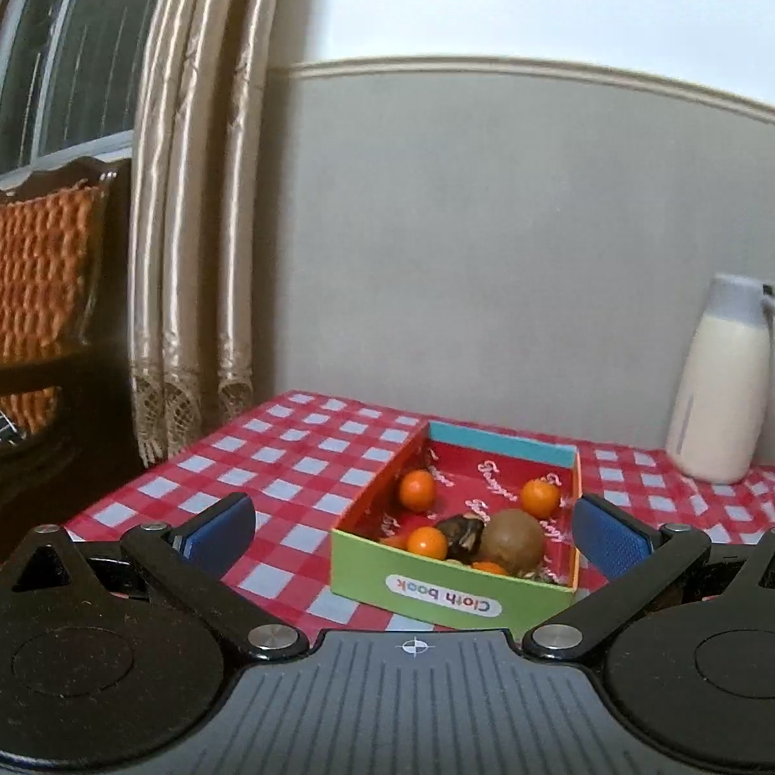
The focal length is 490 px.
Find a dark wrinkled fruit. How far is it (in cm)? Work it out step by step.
Pixel: (460, 530)
Edges: (441, 533), (479, 542)
Size in the image = sqrt((479 - 441)^2 + (542 - 533)^2) = 39 px
True size: about 3.0 cm
Distance = focal length * true size / size in the image = 490 * 3.0 / 39 = 37.7 cm
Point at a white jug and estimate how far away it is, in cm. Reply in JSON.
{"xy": [724, 390], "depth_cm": 49.6}
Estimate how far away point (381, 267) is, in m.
0.712
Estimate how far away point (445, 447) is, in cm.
51.0
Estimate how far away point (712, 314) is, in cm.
51.3
